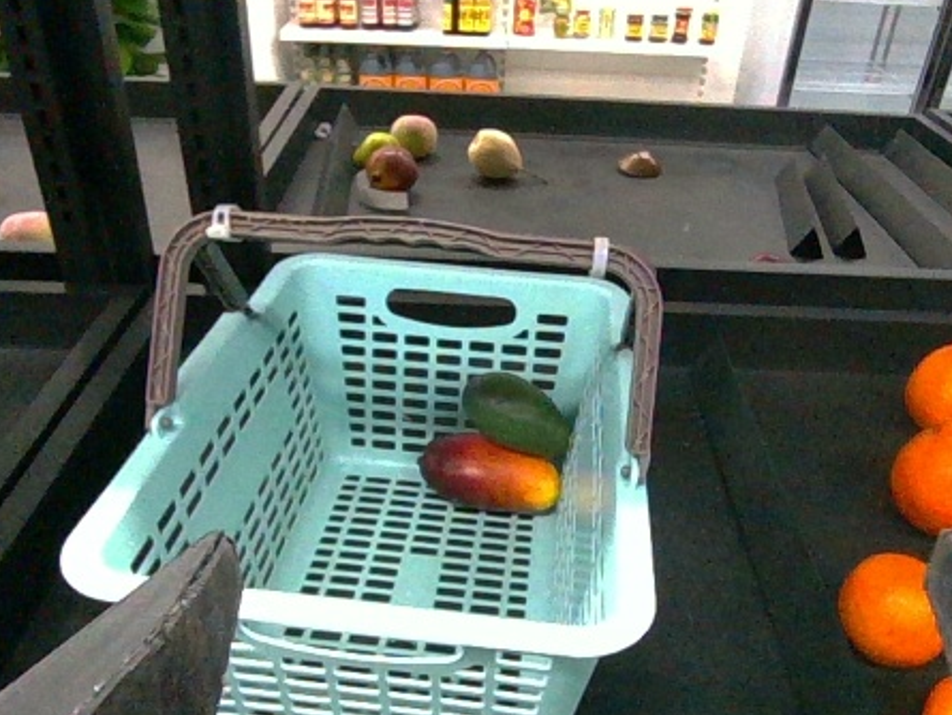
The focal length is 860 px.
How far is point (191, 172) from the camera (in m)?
0.867
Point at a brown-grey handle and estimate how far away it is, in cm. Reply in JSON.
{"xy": [236, 223], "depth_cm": 48.2}
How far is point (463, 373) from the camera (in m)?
0.732
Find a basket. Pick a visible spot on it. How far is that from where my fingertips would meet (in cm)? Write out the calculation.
Where the fingertips would meet: at (581, 550), depth: about 10.2 cm
Basket: at (422, 639), depth: about 38.0 cm
Forward = object depth - fingertip depth = 38.0 - 10.2 = 27.8 cm
Right of the fingertips: about -4.3 cm
Down from the fingertips: about 9.0 cm
Total distance = sqrt(forward^2 + right^2 + down^2) = sqrt(27.8^2 + (-4.3)^2 + 9.0^2) = 29.5 cm
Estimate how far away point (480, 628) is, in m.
0.383
